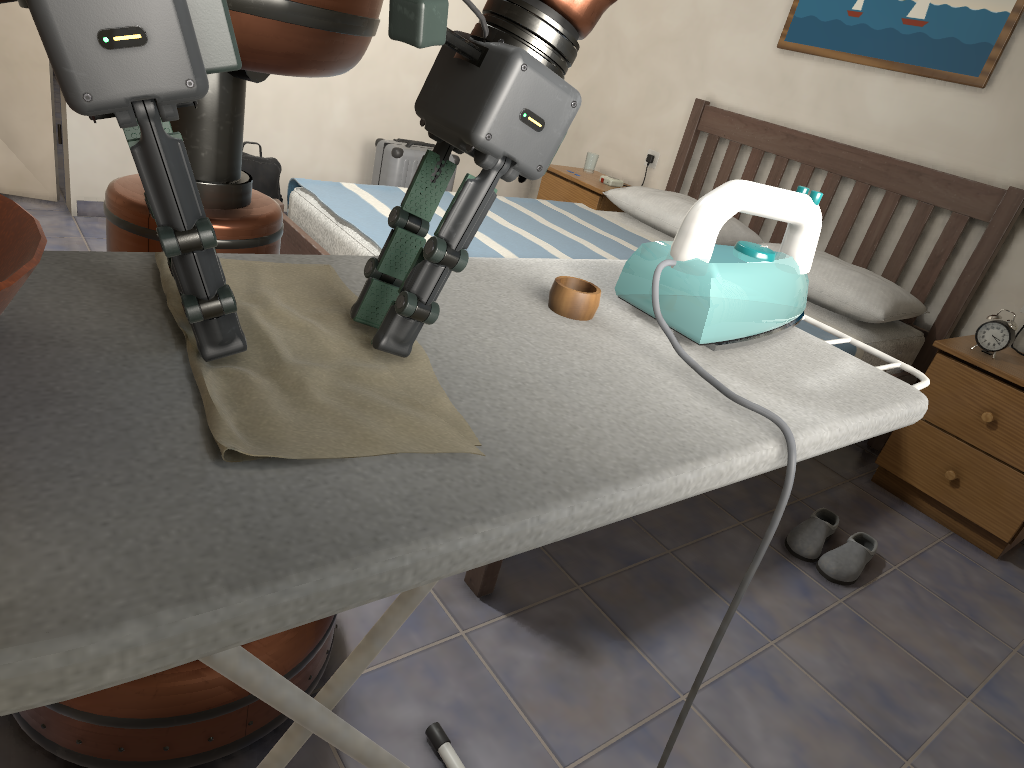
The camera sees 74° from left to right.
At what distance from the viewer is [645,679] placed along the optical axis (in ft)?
4.65

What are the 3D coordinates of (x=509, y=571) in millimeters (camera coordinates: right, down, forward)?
(-6, 441, 1606)

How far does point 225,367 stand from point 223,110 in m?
0.55

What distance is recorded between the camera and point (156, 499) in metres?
0.29

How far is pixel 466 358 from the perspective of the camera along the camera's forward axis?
0.49 meters

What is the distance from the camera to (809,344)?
72.8 centimetres

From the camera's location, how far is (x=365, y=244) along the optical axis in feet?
6.22

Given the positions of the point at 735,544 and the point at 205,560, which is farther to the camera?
the point at 735,544

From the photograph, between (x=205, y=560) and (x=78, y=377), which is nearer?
(x=205, y=560)

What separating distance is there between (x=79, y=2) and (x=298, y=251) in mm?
1918

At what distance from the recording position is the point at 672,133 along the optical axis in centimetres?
340.6

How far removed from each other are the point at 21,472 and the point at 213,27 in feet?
0.73

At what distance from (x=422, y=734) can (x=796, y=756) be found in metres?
0.74

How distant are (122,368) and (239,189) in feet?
1.79

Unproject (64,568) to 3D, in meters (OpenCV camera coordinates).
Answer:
(-0.165, 0.068, 0.252)

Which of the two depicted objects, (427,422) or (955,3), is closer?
(427,422)

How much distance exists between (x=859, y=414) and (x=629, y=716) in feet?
3.18

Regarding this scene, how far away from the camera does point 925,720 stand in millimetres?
1501

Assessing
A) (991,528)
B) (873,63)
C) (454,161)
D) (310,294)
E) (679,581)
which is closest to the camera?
(310,294)

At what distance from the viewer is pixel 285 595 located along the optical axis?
0.27 meters

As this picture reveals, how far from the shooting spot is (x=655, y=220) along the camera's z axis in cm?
287.6

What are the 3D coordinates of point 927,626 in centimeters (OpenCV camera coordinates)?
(109.4, 63.9, 179.9)

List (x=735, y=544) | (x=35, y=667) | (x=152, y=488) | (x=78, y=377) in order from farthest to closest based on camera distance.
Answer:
(x=735, y=544) → (x=78, y=377) → (x=152, y=488) → (x=35, y=667)
